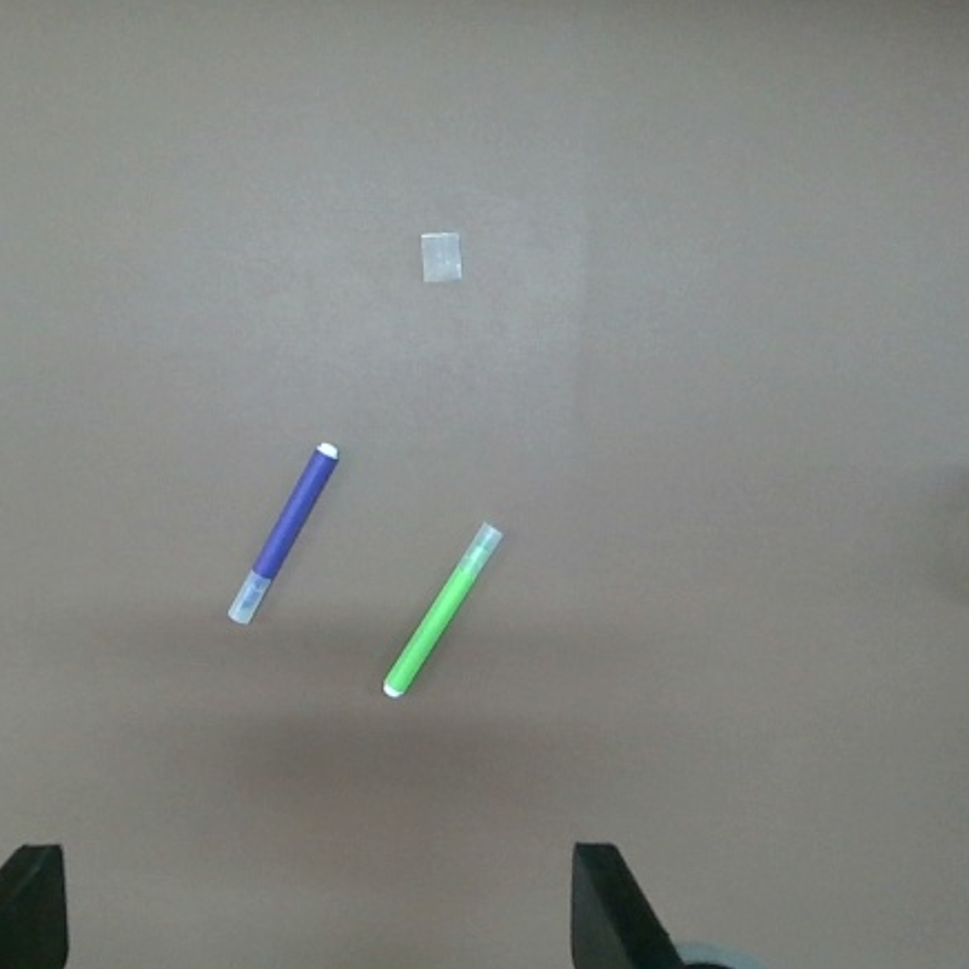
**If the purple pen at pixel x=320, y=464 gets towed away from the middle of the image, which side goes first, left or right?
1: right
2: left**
2

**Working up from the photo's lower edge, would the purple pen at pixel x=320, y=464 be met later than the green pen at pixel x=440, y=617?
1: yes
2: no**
1

